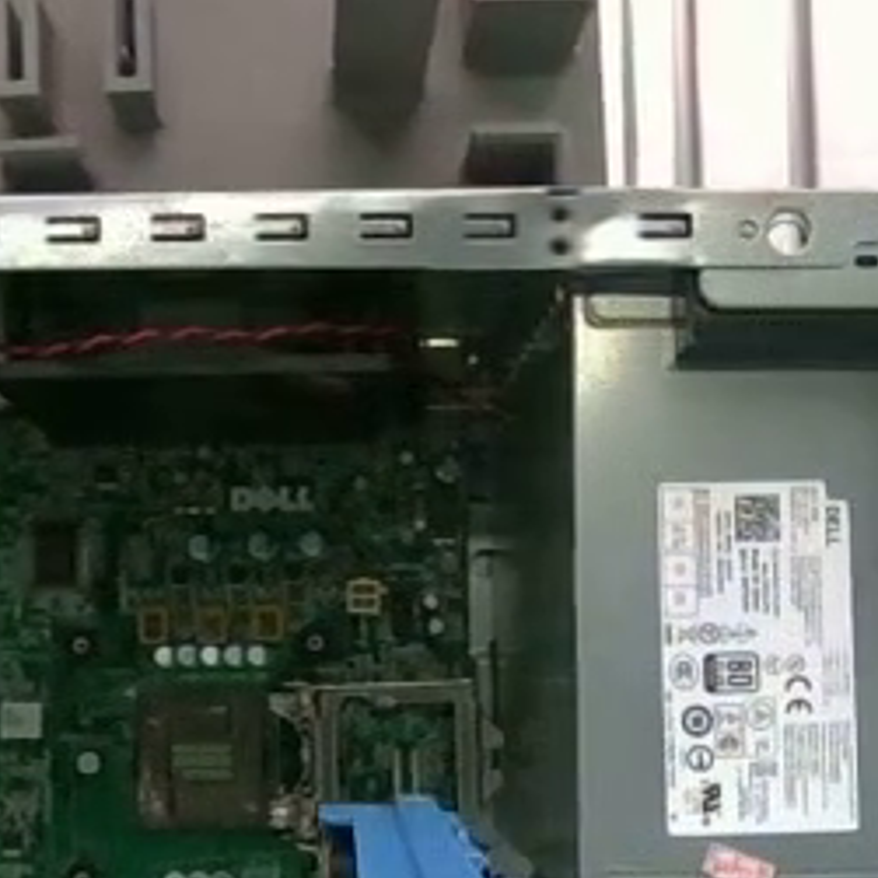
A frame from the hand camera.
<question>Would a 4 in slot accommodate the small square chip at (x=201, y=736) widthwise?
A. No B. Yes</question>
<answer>B</answer>
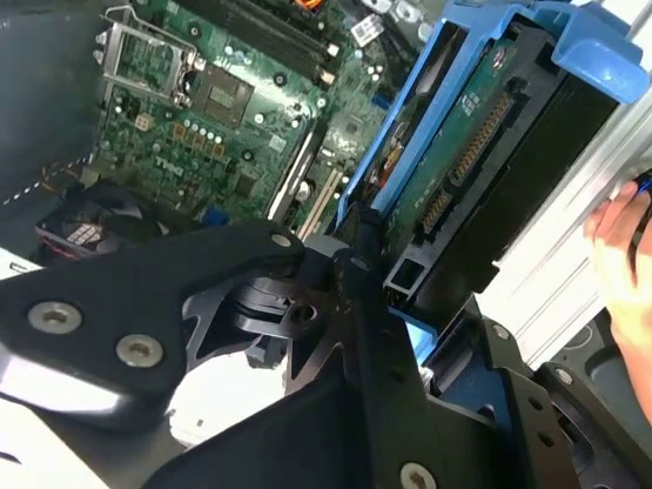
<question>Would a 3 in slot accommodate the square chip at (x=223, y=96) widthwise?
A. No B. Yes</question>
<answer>B</answer>
